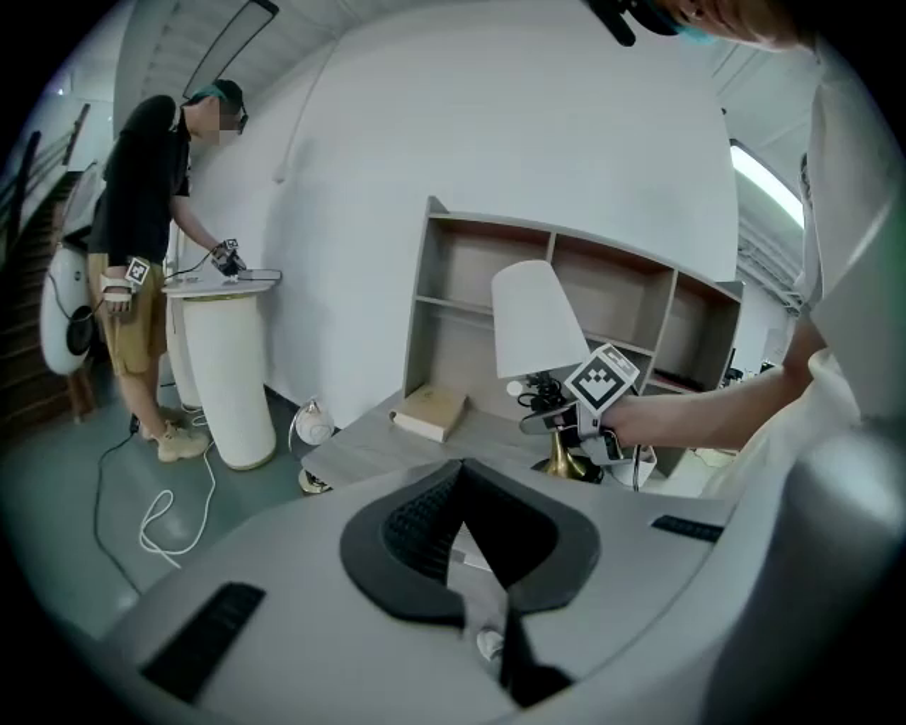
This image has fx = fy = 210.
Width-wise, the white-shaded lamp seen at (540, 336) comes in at 125 millimetres.
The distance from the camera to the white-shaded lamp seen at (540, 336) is 304 millimetres.
